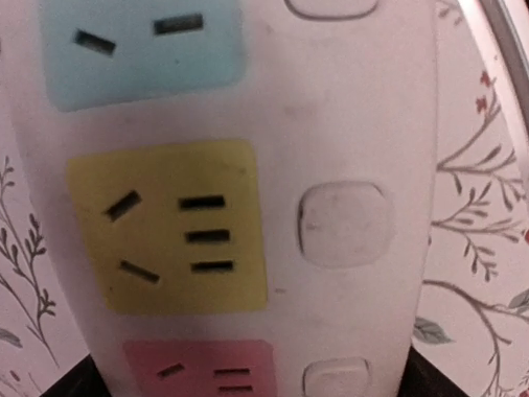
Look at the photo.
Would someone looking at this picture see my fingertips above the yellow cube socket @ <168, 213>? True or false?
False

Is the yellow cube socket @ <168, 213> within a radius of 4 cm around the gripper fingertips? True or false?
False

